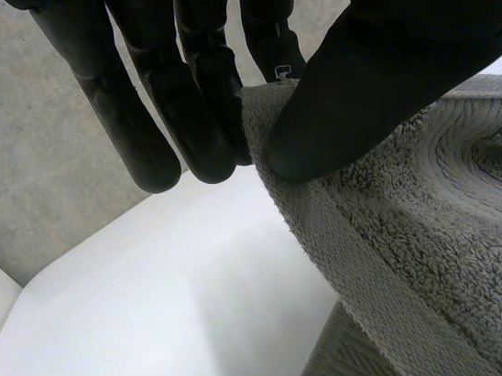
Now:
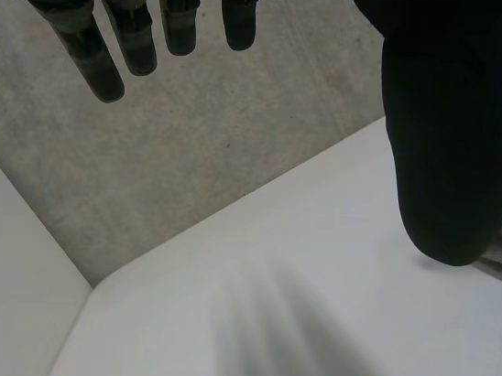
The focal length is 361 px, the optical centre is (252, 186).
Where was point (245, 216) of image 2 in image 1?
[187, 193]
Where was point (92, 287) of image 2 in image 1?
[21, 286]
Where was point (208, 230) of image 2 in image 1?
[148, 212]
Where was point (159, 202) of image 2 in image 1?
[91, 185]
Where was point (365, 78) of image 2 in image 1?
[307, 36]
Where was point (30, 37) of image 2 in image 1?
out of view
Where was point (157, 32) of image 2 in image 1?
out of view
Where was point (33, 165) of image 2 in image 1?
out of view
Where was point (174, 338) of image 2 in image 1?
[108, 339]
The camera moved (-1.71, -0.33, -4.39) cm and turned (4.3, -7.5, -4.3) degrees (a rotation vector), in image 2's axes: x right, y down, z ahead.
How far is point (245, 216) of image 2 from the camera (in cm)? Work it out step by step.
In image 1: (187, 193)
Lens distortion: small
With the camera's turn undone = (187, 193) rotated by (-4.3, 7.5, 4.3) degrees = (233, 217)
Disparity in x = 233 - 245 = -12 px
Pixels from centre = 233 - 252 = -19 px
Depth = (focal length * move right - pixels from centre * move ahead) / disparity = (361 * (-1.71) - (-19) * (-4.39)) / (-12) = (-617.31 - 83.41) / (-12) = -700.72 / (-12) = 58.4 cm
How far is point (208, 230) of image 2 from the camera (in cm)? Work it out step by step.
In image 1: (148, 212)
Lens distortion: small
With the camera's turn undone = (148, 212) rotated by (-4.3, 7.5, 4.3) degrees = (194, 232)
Disparity in x = 194 - 208 = -14 px
Pixels from centre = 194 - 252 = -58 px
Depth = (focal length * move right - pixels from centre * move ahead) / disparity = (361 * (-1.71) - (-58) * (-4.39)) / (-14) = (-617.31 - 254.62) / (-14) = -871.93 / (-14) = 62.3 cm
